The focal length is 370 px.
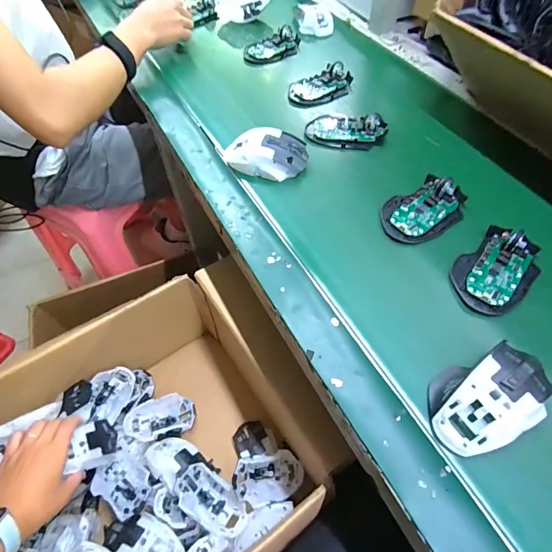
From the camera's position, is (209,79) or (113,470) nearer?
(113,470)

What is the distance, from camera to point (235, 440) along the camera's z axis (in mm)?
628

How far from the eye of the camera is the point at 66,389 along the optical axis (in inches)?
23.95

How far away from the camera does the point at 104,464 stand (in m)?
0.594

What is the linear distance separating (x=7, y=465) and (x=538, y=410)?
0.593 metres

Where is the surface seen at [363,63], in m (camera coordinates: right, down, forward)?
(0.157, -0.383, 0.671)

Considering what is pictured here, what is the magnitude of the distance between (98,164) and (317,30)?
1.705 feet

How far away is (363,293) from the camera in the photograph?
0.418 metres

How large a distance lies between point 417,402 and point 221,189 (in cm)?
34.1

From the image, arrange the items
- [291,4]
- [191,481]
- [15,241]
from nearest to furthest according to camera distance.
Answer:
1. [191,481]
2. [291,4]
3. [15,241]

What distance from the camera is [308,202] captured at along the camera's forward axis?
49.6cm

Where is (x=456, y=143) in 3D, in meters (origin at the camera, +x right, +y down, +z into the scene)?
(0.271, -0.200, 0.560)

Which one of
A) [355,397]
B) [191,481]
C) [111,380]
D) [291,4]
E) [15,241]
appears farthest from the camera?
[15,241]

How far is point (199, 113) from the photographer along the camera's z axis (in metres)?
0.585

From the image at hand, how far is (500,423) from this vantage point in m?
0.305

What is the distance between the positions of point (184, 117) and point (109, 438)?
52.5 cm

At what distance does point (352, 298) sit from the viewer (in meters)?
0.413

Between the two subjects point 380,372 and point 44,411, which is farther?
point 44,411

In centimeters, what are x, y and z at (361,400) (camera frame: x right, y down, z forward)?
(7.9, 11.4, 34.2)

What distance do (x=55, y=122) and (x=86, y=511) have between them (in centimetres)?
58.6

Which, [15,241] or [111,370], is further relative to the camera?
[15,241]

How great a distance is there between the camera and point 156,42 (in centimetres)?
63.0

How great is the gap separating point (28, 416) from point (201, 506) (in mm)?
291
